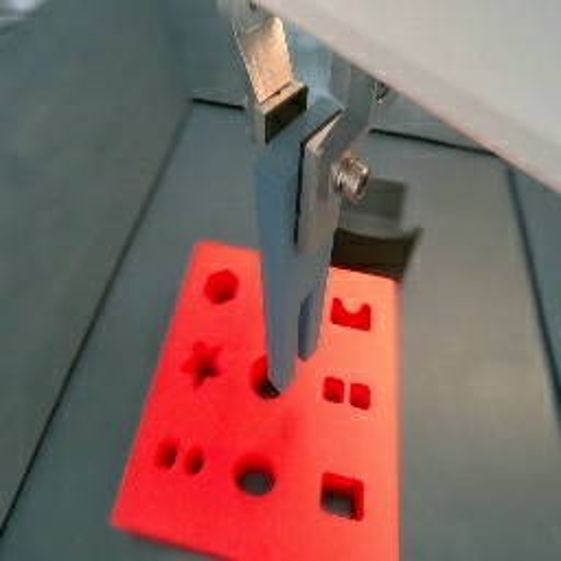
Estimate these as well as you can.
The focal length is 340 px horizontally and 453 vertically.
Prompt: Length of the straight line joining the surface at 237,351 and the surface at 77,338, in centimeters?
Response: 19.4 cm

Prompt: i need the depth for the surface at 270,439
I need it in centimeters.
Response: 30.5 cm

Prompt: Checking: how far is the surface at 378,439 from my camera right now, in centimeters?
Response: 30.5 cm

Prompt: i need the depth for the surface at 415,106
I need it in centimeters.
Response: 54.9 cm

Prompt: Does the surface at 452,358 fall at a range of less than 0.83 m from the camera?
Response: yes

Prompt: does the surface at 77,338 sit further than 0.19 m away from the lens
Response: yes

